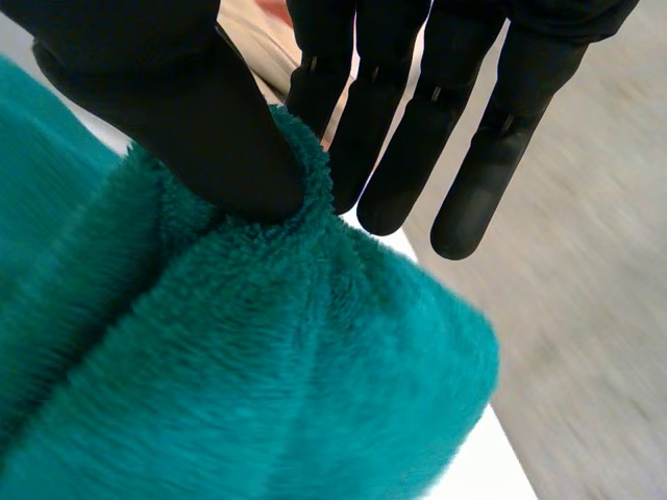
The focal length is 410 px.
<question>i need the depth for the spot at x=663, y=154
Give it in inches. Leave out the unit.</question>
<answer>22.3</answer>
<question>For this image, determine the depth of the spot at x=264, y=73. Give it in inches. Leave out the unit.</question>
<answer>16.6</answer>
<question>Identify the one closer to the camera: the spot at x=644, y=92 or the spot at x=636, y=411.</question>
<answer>spot at x=636, y=411</answer>
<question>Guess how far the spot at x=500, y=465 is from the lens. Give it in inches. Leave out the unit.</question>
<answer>19.4</answer>
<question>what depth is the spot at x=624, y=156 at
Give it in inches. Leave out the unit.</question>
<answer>23.3</answer>
